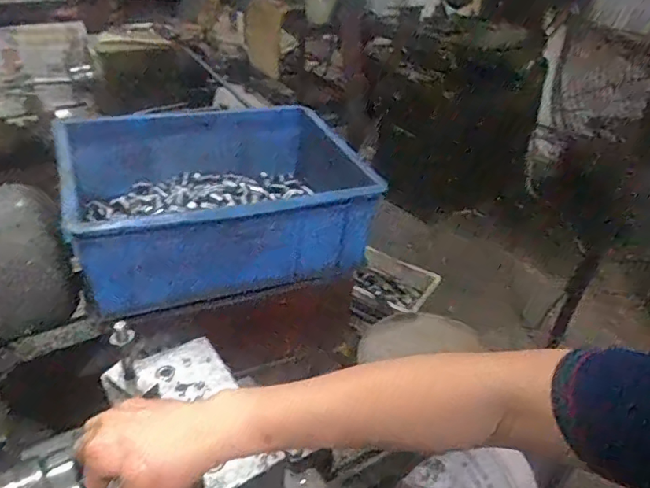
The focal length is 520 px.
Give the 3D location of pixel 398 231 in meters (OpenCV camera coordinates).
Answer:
(0.139, -0.024, 0.984)

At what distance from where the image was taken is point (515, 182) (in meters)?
0.843

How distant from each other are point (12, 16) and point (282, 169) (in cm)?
216.2

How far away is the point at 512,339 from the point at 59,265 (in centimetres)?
84.7

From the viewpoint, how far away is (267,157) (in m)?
0.920

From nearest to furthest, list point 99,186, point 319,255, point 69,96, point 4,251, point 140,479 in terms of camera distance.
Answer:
1. point 140,479
2. point 4,251
3. point 319,255
4. point 99,186
5. point 69,96

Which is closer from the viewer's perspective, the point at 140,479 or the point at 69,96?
the point at 140,479

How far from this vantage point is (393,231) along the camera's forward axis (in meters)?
0.988

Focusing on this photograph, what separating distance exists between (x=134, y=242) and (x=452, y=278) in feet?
2.052

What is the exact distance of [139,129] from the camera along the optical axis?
84.8cm

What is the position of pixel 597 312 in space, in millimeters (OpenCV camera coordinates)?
(501, 125, 959)

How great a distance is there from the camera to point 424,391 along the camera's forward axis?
1.261 ft

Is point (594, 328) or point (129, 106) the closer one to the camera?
point (594, 328)

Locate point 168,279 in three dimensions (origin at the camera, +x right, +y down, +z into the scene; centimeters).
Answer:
(-20.0, 4.6, 66.9)

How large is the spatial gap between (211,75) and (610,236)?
93.5 cm

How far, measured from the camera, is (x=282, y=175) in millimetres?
937

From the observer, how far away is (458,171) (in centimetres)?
89.6

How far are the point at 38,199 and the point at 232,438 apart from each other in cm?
44.7

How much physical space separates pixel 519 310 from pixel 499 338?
7.2 cm

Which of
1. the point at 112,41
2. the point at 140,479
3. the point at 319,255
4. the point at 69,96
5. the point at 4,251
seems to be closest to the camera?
the point at 140,479

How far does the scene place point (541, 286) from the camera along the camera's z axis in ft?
3.271

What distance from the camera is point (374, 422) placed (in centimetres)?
38.4

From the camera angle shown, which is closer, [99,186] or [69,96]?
[99,186]
